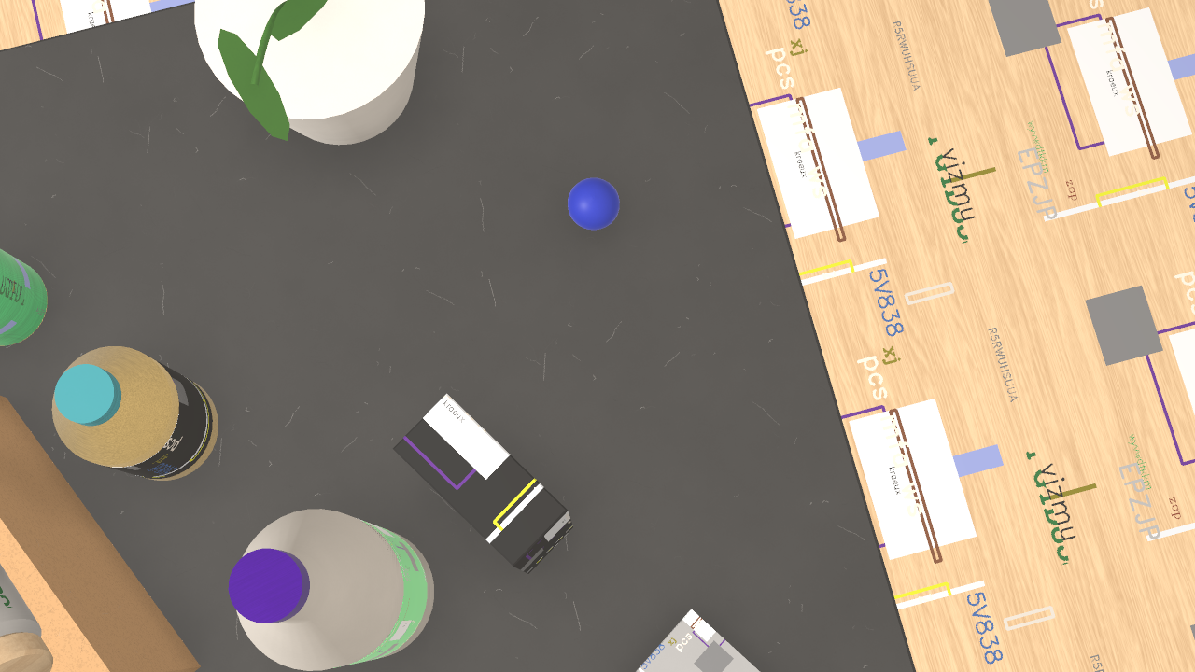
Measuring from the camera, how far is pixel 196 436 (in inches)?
36.48

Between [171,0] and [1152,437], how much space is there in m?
1.265

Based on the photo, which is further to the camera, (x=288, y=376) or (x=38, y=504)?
(x=288, y=376)

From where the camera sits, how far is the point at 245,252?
991 millimetres

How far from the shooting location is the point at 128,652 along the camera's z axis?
0.833m

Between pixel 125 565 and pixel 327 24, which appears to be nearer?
pixel 327 24

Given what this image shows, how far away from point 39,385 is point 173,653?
0.617 feet

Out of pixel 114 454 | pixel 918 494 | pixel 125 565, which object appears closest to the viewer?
pixel 114 454

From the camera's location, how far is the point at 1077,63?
1.948m

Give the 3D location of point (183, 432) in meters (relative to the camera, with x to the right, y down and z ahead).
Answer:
(-0.228, 0.053, 0.899)

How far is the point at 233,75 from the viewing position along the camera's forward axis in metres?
0.793

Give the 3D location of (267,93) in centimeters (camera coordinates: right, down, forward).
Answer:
(-16.2, -11.9, 80.3)

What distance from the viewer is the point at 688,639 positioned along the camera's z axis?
94.0 cm

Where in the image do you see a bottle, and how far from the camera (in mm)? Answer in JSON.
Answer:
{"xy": [330, 591], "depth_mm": 723}

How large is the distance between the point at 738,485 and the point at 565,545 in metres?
0.109

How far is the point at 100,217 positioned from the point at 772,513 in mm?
444

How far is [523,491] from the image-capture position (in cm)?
79.5

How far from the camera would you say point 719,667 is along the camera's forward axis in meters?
0.938

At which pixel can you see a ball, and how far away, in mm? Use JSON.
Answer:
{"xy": [593, 203], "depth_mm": 963}
